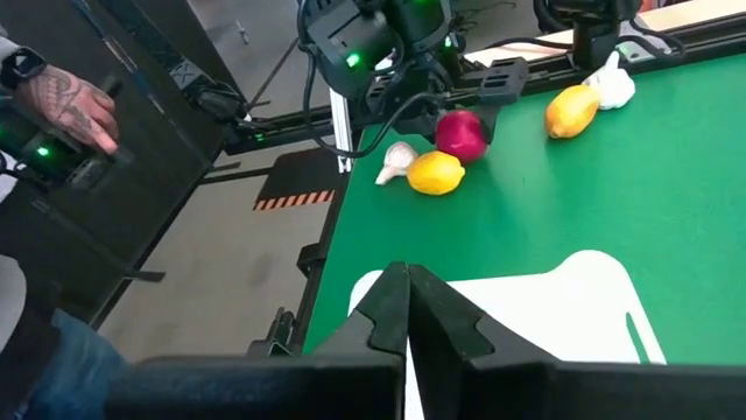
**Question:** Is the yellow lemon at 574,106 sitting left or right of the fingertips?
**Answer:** Right.

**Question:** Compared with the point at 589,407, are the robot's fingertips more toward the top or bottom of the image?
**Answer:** Top.

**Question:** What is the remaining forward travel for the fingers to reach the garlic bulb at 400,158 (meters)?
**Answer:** 0.389 m.

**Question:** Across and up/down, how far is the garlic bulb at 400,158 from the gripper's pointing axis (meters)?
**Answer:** Right by 0.021 m, then down by 0.052 m.

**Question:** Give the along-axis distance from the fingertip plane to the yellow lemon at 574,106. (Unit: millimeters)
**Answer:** 364 mm.

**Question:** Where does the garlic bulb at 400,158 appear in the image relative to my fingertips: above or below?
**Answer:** Above.

